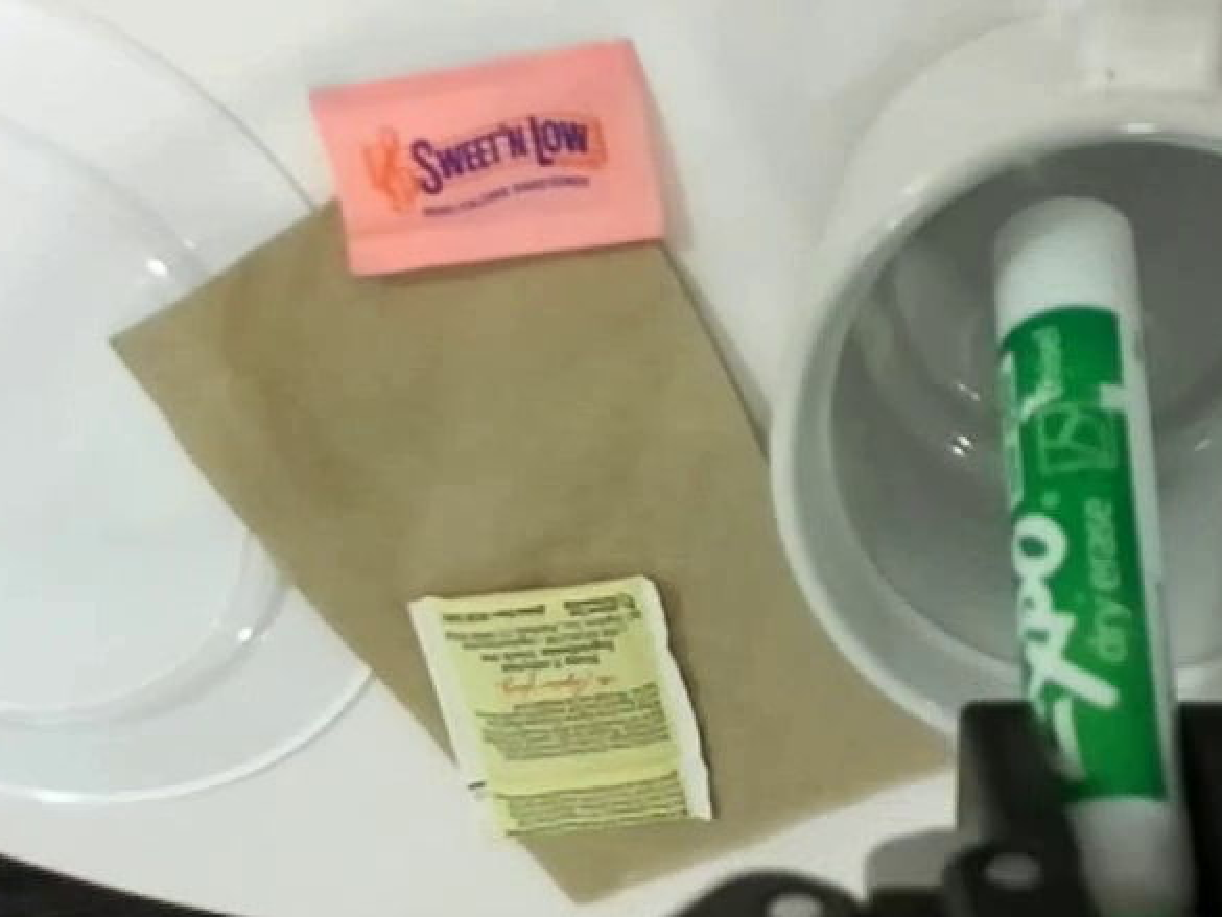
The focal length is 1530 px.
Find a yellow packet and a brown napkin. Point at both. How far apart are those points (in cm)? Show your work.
Yellow packet: at (571, 707), depth: about 34.1 cm
Brown napkin: at (521, 448), depth: about 31.2 cm
Difference across the image: about 5.4 cm
Depth difference = 34.1 - 31.2 = 2.9 cm
Distance = sqrt(difference across the image^2 + depth difference^2) = sqrt(5.4^2 + 2.9^2) = 6.1 cm
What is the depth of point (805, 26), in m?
0.271
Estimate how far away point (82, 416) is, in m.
0.314
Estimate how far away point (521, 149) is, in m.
0.281
